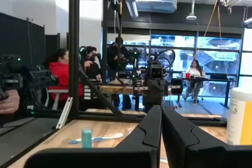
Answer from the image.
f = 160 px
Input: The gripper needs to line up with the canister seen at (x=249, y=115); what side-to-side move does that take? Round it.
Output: The left-right offset of the canister seen at (x=249, y=115) with respect to the end effector is 27 centimeters to the right.
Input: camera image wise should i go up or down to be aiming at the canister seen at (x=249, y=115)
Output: For the fingers to point right at the canister seen at (x=249, y=115), the wrist-cam view says move down.
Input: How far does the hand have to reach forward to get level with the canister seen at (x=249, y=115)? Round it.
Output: Along the gripper's pointing direction, the canister seen at (x=249, y=115) lies ahead of the fingertips by 30 centimeters.
